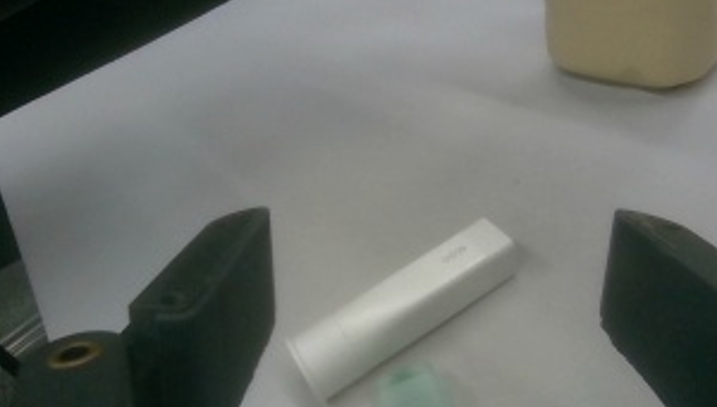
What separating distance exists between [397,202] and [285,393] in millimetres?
102

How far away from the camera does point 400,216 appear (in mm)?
244

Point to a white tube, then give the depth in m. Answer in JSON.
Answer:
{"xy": [405, 302], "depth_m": 0.181}

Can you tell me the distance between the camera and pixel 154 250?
10.97 inches

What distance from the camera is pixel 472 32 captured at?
1.151 ft

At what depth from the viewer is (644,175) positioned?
21.7 centimetres

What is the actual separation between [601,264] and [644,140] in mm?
77

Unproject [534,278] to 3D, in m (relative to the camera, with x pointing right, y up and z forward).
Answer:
(0.068, -0.029, 0.197)

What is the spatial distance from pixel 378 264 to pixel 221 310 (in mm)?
154

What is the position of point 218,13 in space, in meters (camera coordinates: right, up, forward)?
(-0.134, 0.184, 0.513)

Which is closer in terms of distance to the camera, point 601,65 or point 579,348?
point 579,348

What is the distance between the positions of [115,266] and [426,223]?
0.164 meters

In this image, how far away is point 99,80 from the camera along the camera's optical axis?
470 mm

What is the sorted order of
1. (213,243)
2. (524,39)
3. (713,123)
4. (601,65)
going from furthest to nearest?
(524,39)
(601,65)
(713,123)
(213,243)

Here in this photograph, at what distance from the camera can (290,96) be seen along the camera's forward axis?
35.5 cm

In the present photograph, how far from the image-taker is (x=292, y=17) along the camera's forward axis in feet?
1.491

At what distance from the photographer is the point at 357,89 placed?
338 millimetres

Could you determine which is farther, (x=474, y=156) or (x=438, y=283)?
(x=474, y=156)
